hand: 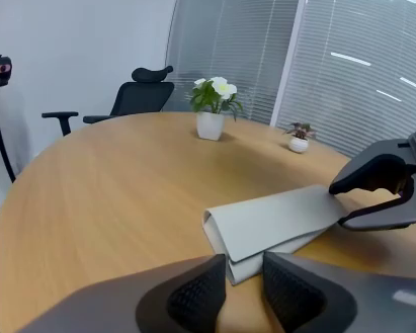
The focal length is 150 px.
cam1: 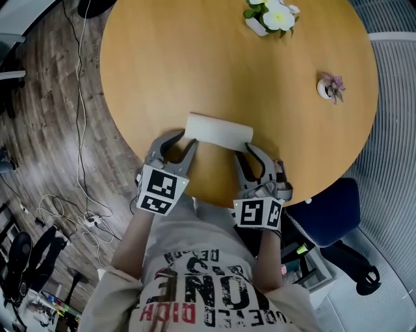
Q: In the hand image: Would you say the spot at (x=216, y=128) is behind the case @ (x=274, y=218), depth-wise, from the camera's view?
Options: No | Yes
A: Yes
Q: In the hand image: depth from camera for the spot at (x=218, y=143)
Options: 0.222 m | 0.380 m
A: 0.380 m
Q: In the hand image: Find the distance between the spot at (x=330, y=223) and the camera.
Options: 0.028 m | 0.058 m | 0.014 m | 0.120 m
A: 0.120 m
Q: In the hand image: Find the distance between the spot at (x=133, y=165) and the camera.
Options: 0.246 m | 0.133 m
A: 0.246 m
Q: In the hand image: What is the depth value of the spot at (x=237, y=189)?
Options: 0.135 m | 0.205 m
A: 0.205 m
